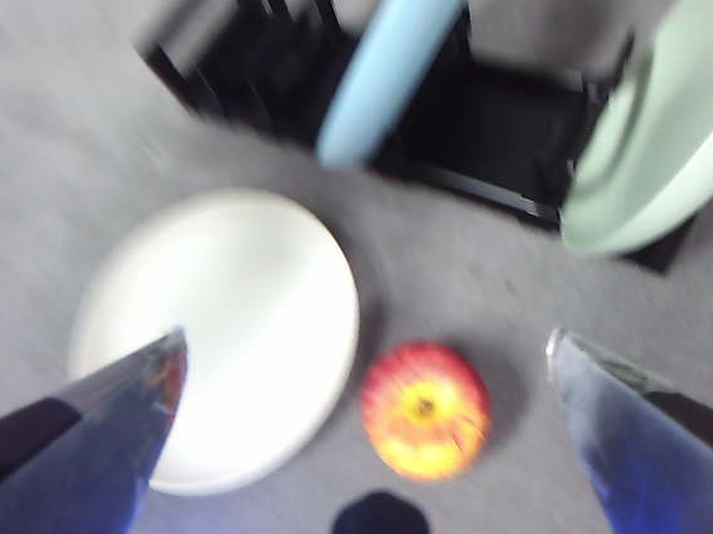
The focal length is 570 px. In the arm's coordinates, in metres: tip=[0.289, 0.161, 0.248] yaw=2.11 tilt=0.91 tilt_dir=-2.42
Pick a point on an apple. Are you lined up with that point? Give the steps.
Apple: pixel (425, 398)
Where the gripper would land if lowered vertically: (445, 459)
Error right in the picture ≈ -0.009 m
Error up in the picture ≈ 0.028 m
Picture right, in the arm's axes = (cos(yaw), sin(yaw)) = (cos(2.11), sin(2.11)) = (-0.513, 0.858)
Picture up, in the arm's axes = (-sin(yaw), cos(yaw)) = (-0.858, -0.513)
Move = error right × picture right + error up × picture up = -0.009 × (-0.513, 0.858) + 0.028 × (-0.858, -0.513) = (-0.019, -0.022) m
Target = tip + move = (0.289, 0.161) + (-0.019, -0.022) = (0.270, 0.139) m
Distance to move = √((-0.019)² + (-0.022)²) = 0.029 m
Lined up (within 0.02 m)? 0.029 ≥ 0.02, so no
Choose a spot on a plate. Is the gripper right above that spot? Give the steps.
Plate: pixel (239, 268)
Where the gripper would land if lowered vertically: (445, 459)
Error right in the picture ≈ -0.147 m
Error up in the picture ≈ 0.140 m
Picture right, in the arm's axes = (cos(yaw), sin(yaw)) = (cos(2.11), sin(2.11)) = (-0.513, 0.858)
Picture up, in the arm's axes = (-sin(yaw), cos(yaw)) = (-0.858, -0.513)
Move = error right × picture right + error up × picture up = -0.147 × (-0.513, 0.858) + 0.140 × (-0.858, -0.513) = (-0.045, -0.198) m
Target = tip + move = (0.289, 0.161) + (-0.045, -0.198) = (0.244, -0.037) m
Distance to move = √((-0.045)² + (-0.198)²) = 0.203 m
Lined up (within 0.02 m)? 0.203 ≥ 0.02, so no
